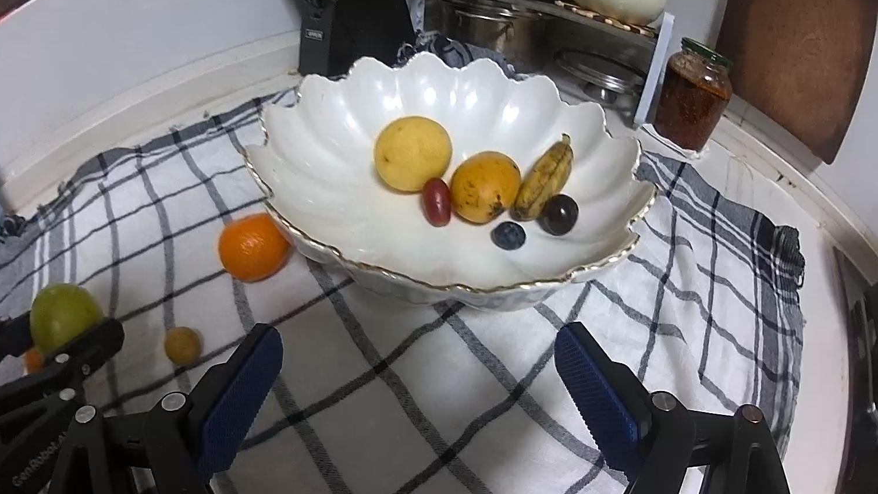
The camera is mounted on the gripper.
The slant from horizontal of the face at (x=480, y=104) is 47°.
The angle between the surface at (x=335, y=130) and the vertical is 40°.
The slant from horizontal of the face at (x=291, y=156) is 58°.
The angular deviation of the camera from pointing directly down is 42°.
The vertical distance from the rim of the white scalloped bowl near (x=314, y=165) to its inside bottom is 63 millimeters.
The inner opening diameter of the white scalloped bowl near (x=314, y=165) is 275 millimeters.
